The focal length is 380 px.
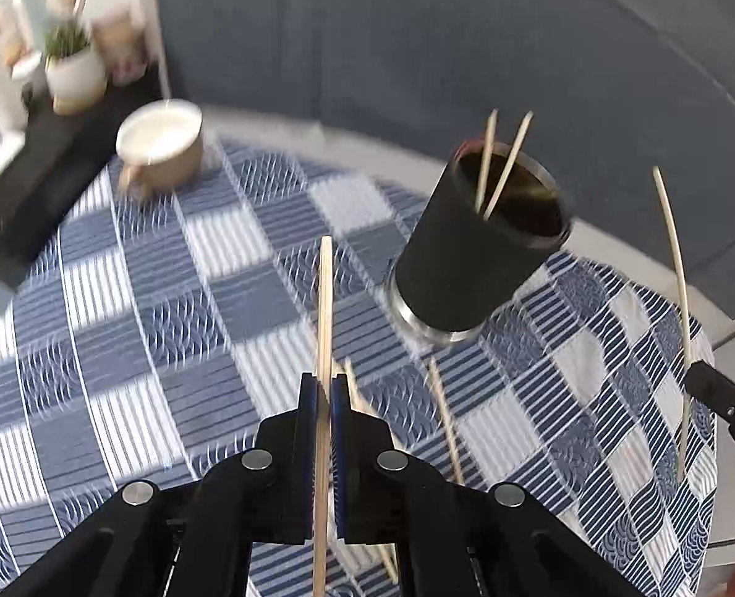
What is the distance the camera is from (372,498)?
0.071 meters

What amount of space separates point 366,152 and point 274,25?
0.701 feet

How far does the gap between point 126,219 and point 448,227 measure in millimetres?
338

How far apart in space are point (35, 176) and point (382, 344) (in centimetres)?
42.2

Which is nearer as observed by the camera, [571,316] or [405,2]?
[405,2]

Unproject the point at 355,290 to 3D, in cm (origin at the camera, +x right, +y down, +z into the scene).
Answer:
(-1.2, -0.8, 37.7)

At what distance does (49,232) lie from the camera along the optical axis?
32.3cm

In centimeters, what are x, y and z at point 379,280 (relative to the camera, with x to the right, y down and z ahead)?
(1.3, -1.8, 38.8)

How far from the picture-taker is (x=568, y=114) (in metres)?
0.370

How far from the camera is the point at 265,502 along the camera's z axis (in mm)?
69

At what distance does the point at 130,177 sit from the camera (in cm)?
31.7

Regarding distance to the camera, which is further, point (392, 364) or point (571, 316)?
point (571, 316)

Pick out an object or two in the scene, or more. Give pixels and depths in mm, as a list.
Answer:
- cluttered dark shelf [46, 159]: 296 mm
- wooden chopstick [323, 309]: 131 mm
- blue checked tablecloth [149, 334]: 306 mm
- beige mug [161, 139]: 340 mm
- potted plant [75, 62]: 287 mm
- black cup [483, 241]: 249 mm

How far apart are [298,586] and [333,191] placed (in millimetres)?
406

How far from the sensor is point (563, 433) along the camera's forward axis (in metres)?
0.350

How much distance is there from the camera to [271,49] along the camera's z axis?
0.383 m

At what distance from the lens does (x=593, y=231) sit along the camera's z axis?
0.510m
